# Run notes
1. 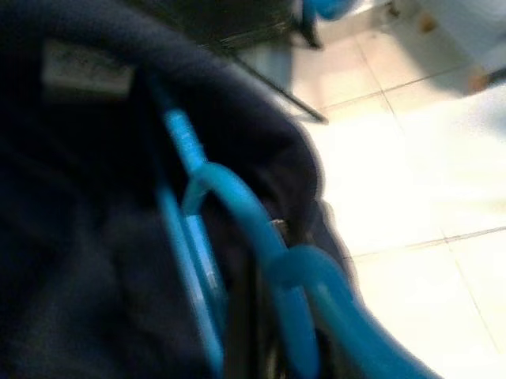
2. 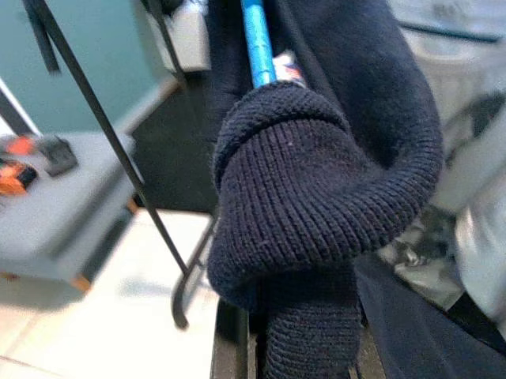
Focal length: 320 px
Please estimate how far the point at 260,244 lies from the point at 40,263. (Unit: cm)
100.2 centimetres
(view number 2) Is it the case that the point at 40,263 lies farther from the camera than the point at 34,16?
yes
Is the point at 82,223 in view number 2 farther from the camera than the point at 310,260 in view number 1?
yes
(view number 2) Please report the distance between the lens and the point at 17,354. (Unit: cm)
92.4 centimetres
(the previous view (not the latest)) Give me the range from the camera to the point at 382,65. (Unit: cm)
110.0 centimetres
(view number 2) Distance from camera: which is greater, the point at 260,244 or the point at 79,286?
the point at 79,286
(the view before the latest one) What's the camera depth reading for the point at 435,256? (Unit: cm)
79.2 centimetres
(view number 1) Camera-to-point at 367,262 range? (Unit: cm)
84.6 centimetres
